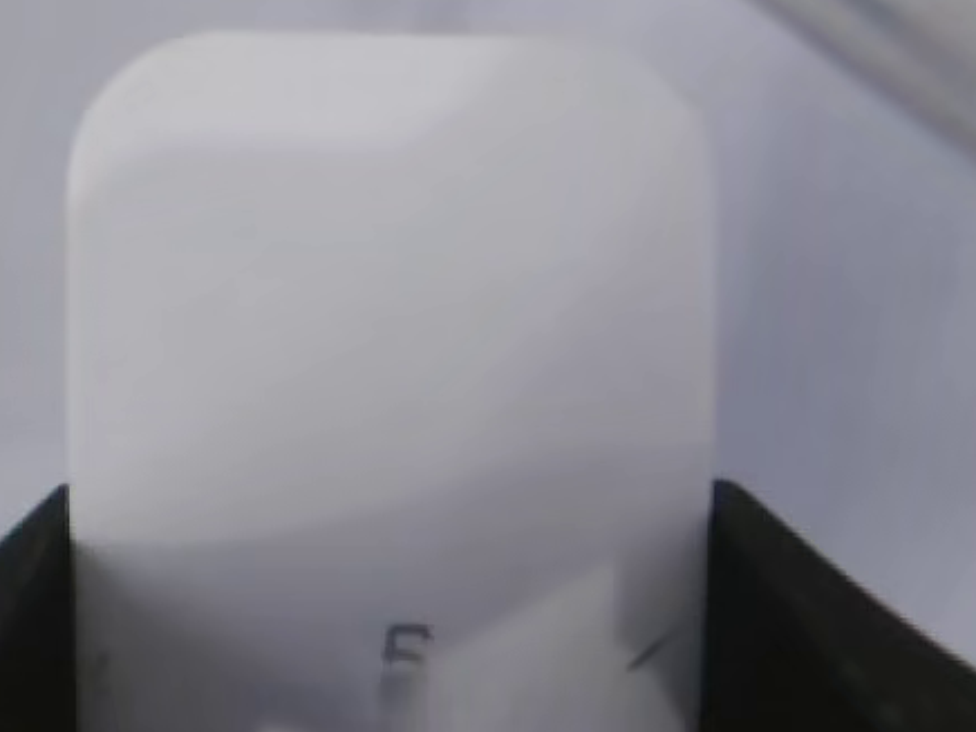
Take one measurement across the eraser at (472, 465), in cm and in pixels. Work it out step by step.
Real span ≈ 5.9 cm
Edge pixels: (70, 465), (710, 465)
Apparent span = 710 - 70 = 640 px
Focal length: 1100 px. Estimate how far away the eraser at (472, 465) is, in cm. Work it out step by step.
Depth = focal length * real span / apparent span = 1100 * 5.9 / 640 = 10.1 cm
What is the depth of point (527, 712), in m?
0.104
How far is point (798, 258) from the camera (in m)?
0.203
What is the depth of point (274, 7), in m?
0.196
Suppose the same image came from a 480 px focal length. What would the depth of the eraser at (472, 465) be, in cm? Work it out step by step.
Depth = focal length * real span / apparent span = 480 * 5.9 / 640 = 4.4 cm
